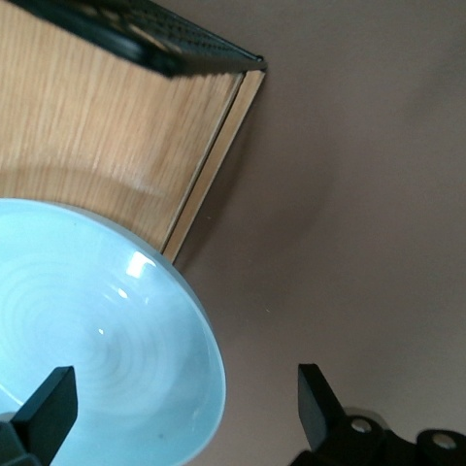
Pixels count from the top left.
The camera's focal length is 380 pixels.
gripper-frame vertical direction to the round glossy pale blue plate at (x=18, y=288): up
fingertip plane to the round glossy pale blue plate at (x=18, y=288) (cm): 4.2
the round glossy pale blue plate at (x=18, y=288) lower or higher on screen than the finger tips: higher
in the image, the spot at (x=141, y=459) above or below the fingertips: below
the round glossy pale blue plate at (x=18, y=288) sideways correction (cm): left: 9.3
